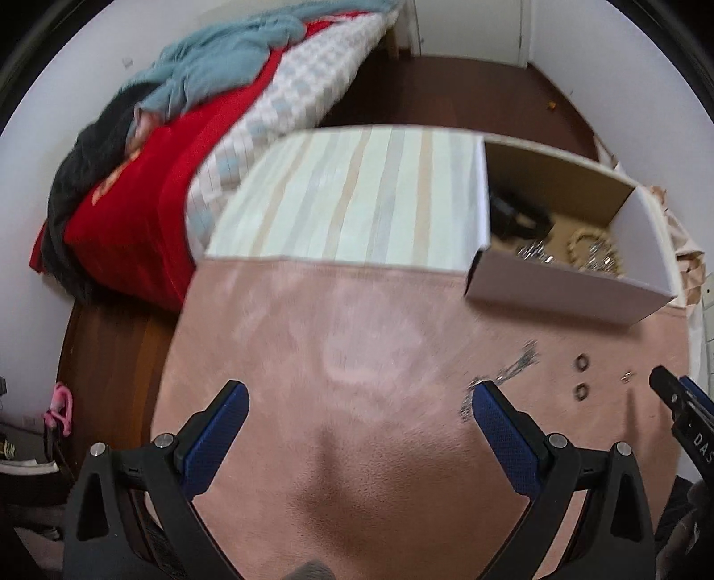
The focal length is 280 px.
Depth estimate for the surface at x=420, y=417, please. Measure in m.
approx. 0.176 meters
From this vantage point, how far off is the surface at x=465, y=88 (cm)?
approx. 110.6 centimeters
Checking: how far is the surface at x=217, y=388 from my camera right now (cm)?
approx. 21.0 centimeters
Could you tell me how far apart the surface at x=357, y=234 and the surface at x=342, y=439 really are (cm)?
approx. 17.3 centimeters
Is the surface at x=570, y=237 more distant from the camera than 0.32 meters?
no
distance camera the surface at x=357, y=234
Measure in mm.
approx. 245 millimeters
